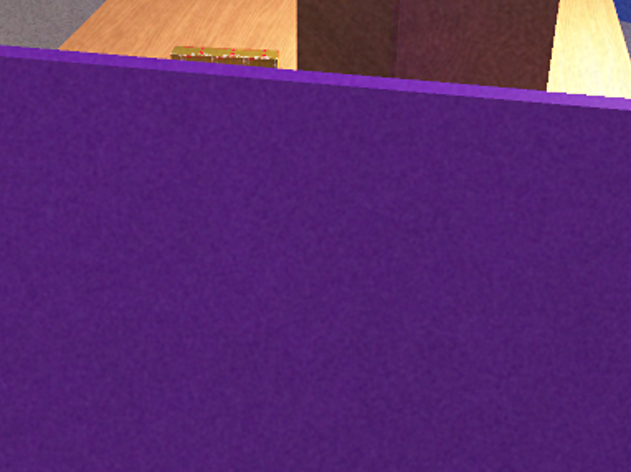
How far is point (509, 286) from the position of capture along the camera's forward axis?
0.778 meters

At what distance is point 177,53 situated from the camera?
1.626 m

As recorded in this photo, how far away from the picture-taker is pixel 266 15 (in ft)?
6.172

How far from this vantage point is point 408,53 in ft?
3.409

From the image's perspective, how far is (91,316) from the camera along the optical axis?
873 mm

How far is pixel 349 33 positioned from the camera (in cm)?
111.8

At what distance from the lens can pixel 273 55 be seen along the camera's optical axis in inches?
64.00

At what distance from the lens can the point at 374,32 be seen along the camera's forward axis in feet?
3.476

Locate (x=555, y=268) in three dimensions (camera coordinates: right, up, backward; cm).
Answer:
(19.3, -2.5, -76.0)

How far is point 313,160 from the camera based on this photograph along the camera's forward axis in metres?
0.740
